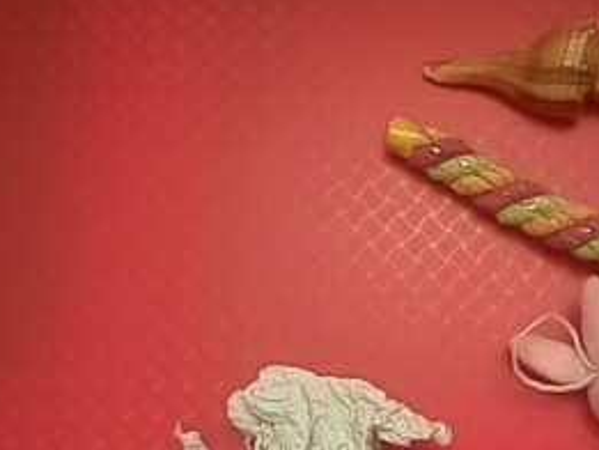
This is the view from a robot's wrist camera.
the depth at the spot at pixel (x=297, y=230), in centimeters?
Roughly 30.4 centimeters.
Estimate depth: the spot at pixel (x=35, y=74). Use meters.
That's 0.346 meters.
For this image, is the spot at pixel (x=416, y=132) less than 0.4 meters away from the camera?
Yep.
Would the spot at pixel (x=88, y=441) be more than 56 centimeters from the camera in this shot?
Nope.
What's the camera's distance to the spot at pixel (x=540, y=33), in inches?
About 12.1 inches from the camera.
